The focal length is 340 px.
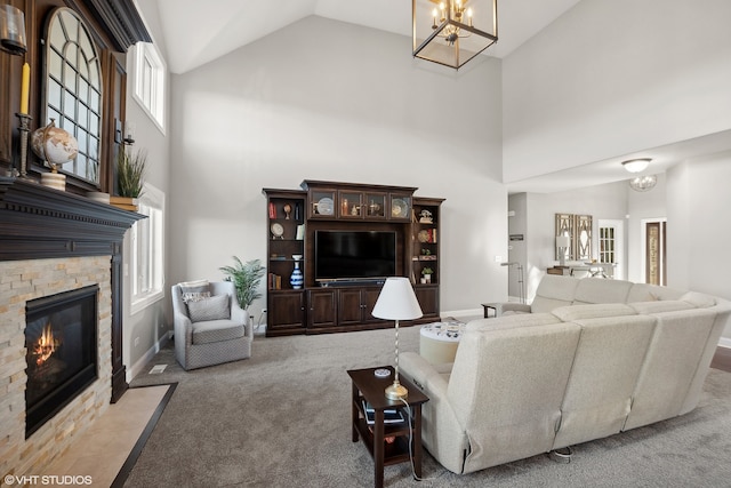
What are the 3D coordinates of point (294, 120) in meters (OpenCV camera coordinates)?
(-1.18, -2.04, 5.68)

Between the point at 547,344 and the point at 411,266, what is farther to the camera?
the point at 411,266

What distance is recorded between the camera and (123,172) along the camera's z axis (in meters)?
3.01

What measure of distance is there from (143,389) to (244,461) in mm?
1683

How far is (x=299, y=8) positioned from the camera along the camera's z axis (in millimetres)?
5395

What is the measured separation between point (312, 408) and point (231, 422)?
24.9 inches

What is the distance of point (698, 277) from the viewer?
508cm

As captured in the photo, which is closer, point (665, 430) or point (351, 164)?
point (665, 430)

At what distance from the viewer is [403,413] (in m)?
2.20

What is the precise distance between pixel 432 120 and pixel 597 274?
5.83 metres

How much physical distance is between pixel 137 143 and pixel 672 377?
5213 mm

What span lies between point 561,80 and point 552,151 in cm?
122

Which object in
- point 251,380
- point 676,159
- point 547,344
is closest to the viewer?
point 547,344

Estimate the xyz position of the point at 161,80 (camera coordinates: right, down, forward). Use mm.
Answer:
(-2759, -2210, 4645)

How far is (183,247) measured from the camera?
511cm

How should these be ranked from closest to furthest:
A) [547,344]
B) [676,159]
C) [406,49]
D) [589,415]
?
[547,344]
[589,415]
[676,159]
[406,49]

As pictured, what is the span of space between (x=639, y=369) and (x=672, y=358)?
11.2 inches

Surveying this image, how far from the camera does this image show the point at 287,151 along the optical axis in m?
5.64

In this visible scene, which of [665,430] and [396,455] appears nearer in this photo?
[396,455]

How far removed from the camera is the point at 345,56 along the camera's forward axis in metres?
6.05

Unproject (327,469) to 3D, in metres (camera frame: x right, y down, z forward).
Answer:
(-0.23, 1.37, 2.09)

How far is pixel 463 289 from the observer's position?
22.3 feet

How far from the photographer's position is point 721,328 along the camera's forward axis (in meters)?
2.44
